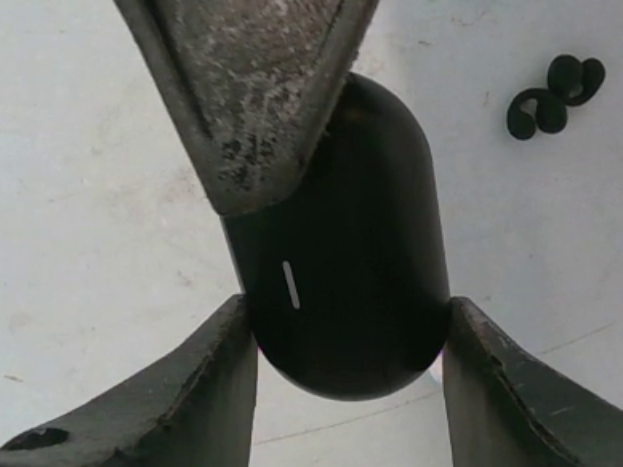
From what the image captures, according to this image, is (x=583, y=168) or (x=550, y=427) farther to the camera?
(x=583, y=168)

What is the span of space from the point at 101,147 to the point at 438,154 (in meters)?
0.140

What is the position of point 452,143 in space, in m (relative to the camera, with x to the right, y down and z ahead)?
(0.062, -0.040, 0.301)

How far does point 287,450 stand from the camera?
29.6 centimetres

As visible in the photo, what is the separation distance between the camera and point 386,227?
0.118 m

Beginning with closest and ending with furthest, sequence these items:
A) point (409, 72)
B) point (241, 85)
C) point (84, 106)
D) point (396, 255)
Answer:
1. point (241, 85)
2. point (396, 255)
3. point (84, 106)
4. point (409, 72)

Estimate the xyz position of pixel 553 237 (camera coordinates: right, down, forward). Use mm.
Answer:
(112, 2, 312)

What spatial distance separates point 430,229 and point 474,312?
0.061 feet

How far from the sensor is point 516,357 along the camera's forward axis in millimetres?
103

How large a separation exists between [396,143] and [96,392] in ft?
0.687

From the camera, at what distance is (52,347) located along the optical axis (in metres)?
0.277

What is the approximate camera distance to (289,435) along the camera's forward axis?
296 millimetres

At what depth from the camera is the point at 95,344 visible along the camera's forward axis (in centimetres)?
28.0

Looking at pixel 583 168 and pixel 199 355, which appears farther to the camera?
pixel 583 168

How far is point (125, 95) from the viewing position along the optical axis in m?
0.276

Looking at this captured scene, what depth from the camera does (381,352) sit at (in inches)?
5.02

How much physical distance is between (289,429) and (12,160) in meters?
0.155

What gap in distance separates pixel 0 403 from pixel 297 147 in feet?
0.734

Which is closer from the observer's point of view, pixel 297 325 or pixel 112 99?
pixel 297 325

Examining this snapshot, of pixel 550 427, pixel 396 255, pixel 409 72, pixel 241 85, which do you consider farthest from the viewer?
pixel 409 72

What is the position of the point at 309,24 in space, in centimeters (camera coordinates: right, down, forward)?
(0.0, -2.8, 9.3)

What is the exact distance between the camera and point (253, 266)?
12.4 cm

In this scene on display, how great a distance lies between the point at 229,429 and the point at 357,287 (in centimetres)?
3.2
